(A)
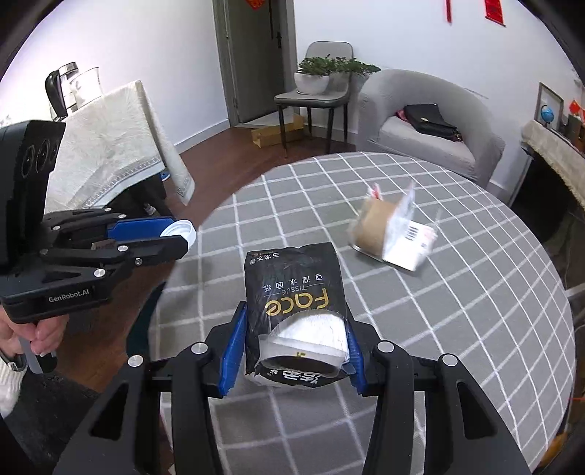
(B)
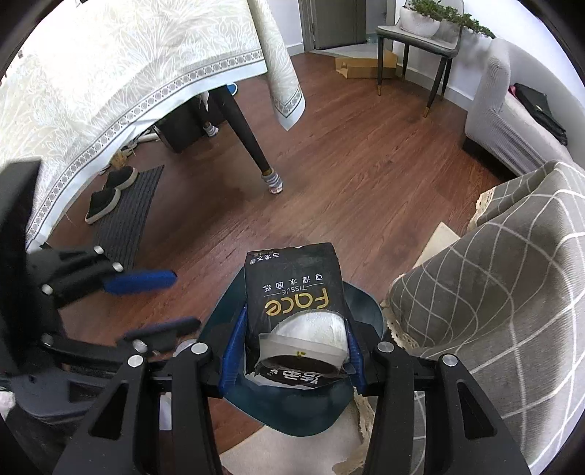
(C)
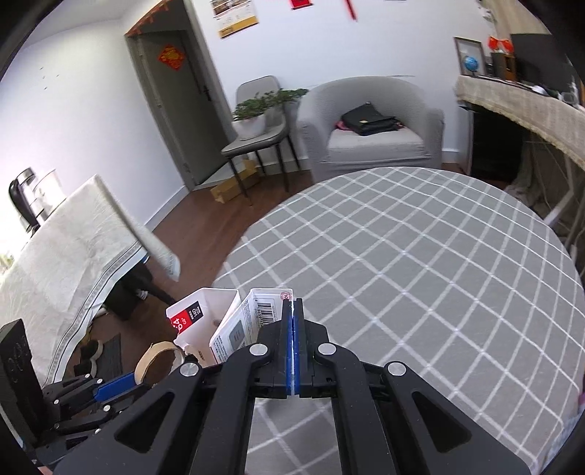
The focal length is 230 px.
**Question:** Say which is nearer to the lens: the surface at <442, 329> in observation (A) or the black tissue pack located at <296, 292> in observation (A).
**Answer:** the black tissue pack located at <296, 292> in observation (A)

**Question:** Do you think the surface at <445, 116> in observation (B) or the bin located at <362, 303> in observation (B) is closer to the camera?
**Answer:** the bin located at <362, 303> in observation (B)

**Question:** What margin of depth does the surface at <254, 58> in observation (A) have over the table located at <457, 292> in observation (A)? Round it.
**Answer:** 163 cm

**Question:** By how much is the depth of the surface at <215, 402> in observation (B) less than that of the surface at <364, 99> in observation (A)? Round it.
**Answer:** 29 cm

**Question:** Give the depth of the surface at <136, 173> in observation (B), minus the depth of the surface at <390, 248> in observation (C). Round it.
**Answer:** 67 cm

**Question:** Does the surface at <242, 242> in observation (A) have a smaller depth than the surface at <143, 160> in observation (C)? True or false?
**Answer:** true

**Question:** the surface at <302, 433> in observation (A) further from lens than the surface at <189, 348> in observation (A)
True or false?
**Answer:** true

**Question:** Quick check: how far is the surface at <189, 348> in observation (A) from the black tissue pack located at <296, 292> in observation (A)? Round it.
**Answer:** 5 cm

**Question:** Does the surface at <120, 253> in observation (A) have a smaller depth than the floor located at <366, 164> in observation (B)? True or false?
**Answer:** true

